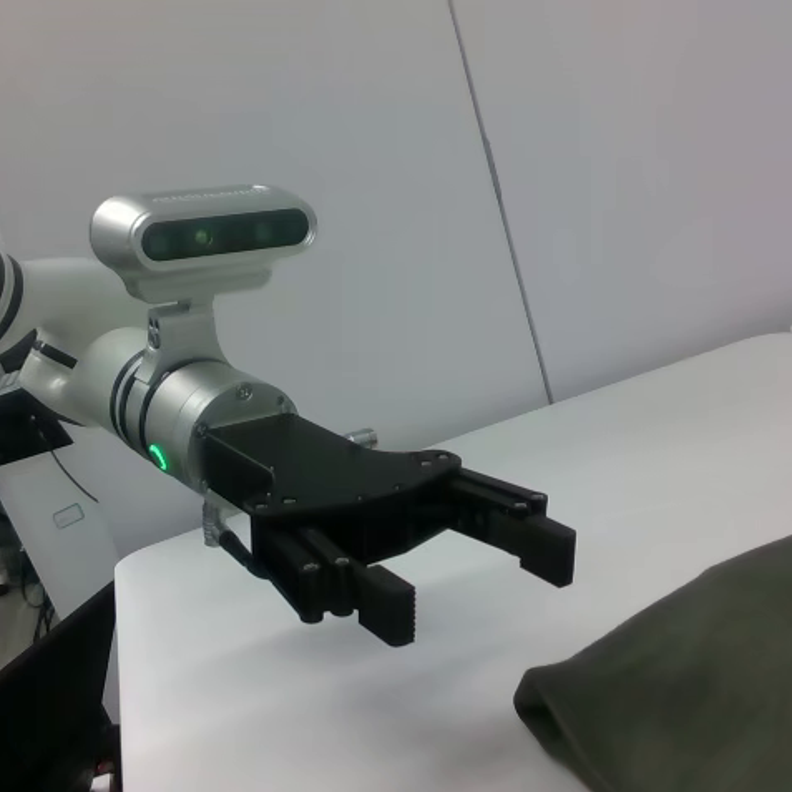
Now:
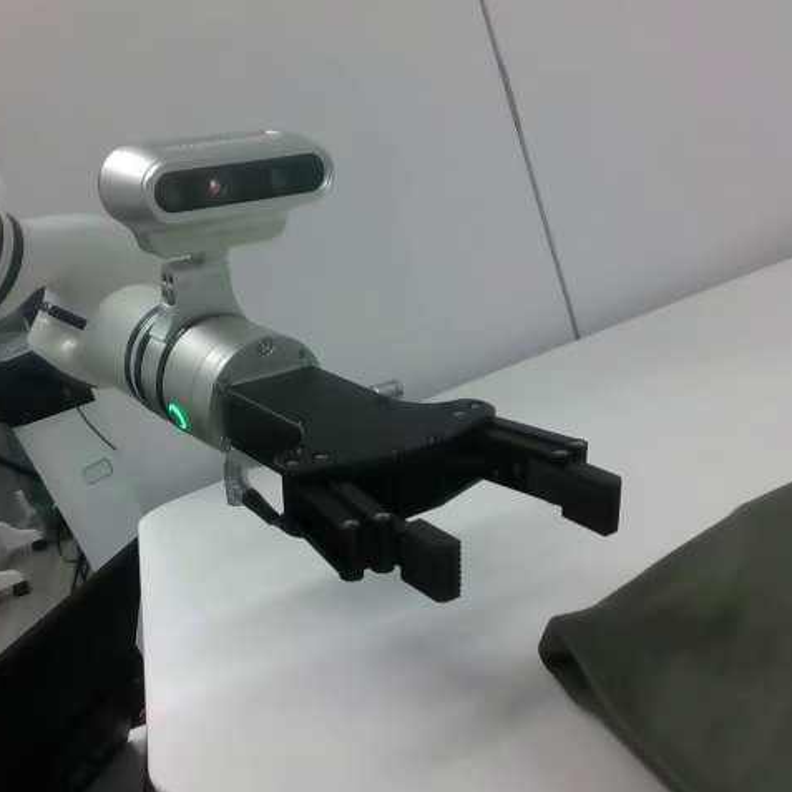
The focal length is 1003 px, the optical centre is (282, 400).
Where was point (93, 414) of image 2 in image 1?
[68, 457]
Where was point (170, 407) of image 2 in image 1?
[151, 448]
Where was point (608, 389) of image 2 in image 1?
[582, 451]
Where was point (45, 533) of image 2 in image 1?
[7, 578]
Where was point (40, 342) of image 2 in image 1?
[31, 380]
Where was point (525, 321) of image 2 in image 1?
[502, 382]
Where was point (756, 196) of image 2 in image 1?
[726, 273]
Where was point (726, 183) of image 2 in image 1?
[698, 259]
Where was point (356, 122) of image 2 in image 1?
[345, 183]
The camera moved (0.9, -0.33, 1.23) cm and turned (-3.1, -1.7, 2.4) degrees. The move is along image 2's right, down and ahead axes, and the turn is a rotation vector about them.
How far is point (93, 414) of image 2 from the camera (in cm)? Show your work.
Match in image 1: (68, 457)
Lens distortion: small
With the camera's turn undone = (68, 457) rotated by (3.1, 1.7, -2.4) degrees = (101, 411)
Shift in x = 101 - 93 = 8 px, too small to triangulate
Depth by eye ≈ 162.7 cm
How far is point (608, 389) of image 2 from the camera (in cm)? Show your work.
Match in image 1: (582, 451)
Lens distortion: small
With the camera's turn undone = (582, 451) rotated by (3.1, 1.7, -2.4) degrees = (615, 384)
Shift in x = 615 - 608 = 7 px, too small to triangulate
Depth by eye ≈ 69.4 cm
